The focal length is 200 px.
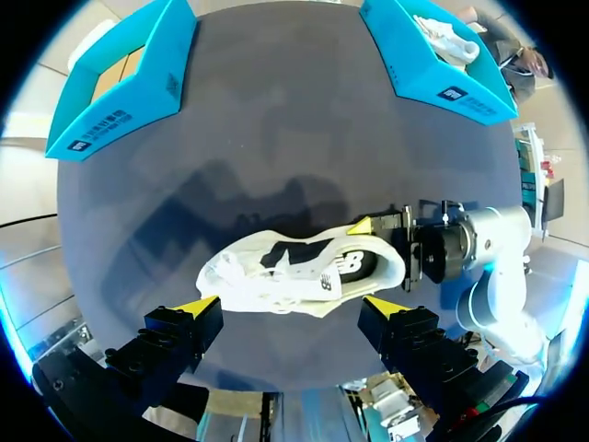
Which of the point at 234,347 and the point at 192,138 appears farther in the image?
the point at 234,347

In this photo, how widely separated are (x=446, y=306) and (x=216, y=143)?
617 millimetres

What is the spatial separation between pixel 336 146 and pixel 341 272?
194 mm

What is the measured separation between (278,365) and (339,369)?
0.466 ft

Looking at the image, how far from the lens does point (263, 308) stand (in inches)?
9.02

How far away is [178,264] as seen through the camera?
0.302 metres

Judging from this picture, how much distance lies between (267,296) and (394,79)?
43.5 cm

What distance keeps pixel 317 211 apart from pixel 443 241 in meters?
0.190

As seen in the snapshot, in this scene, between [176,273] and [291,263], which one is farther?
[176,273]

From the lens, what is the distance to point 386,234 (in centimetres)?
31.0

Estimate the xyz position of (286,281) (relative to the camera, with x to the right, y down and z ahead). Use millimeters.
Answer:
(-7, 65, 220)

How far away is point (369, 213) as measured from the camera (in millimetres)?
305

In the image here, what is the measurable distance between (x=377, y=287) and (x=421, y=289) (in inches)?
8.00

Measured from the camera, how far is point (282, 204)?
29.7 centimetres

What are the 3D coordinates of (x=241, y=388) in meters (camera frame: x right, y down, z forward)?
(-0.129, 0.408, 0.349)

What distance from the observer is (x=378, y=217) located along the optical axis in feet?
0.837

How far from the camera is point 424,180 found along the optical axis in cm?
30.2

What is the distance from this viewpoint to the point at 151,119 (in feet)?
0.818

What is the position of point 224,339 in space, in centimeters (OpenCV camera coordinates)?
(-13.8, 22.9, 32.6)

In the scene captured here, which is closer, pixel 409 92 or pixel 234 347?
pixel 409 92

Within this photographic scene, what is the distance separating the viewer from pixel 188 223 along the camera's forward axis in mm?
294

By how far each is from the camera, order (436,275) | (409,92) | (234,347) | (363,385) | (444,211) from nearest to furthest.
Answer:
(436,275) → (444,211) → (409,92) → (234,347) → (363,385)

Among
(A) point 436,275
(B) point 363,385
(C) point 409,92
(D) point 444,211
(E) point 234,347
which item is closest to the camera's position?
(A) point 436,275
